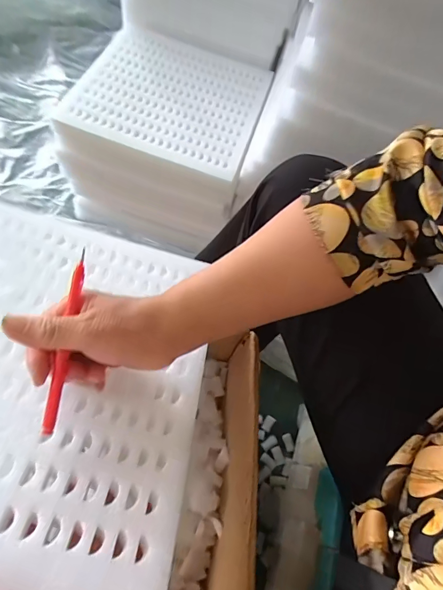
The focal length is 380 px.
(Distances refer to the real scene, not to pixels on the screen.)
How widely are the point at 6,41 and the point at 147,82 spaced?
0.71 metres

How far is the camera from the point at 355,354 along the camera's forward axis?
18.11 inches

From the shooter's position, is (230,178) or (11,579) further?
(230,178)

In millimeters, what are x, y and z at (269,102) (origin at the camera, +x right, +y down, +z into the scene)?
(68, -273, 535)

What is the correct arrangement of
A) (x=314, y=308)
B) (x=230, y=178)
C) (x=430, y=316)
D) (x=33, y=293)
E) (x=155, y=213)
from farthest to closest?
1. (x=155, y=213)
2. (x=230, y=178)
3. (x=430, y=316)
4. (x=33, y=293)
5. (x=314, y=308)

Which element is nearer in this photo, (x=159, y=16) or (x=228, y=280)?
(x=228, y=280)

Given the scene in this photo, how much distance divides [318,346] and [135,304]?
26.6 cm

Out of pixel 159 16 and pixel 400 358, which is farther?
pixel 159 16

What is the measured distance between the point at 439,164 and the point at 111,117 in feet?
1.99

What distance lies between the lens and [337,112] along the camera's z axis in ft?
1.65

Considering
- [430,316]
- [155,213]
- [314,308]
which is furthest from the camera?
[155,213]

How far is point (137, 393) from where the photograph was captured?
335 mm

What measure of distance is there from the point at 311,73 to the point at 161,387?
433 mm

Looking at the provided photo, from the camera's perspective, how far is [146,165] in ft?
2.24

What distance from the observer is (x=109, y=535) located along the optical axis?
0.844 feet

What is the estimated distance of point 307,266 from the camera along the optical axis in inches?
11.42

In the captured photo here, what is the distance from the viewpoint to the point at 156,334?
11.09 inches

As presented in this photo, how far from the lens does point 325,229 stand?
0.934 feet

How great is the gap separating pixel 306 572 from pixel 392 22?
67.6cm

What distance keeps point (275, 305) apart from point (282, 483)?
0.50m

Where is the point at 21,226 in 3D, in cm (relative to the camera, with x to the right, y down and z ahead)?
(-22.6, -7.7, 42.8)

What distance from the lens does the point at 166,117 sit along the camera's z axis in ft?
2.35

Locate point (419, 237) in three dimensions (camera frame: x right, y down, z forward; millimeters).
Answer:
(145, -42, 278)
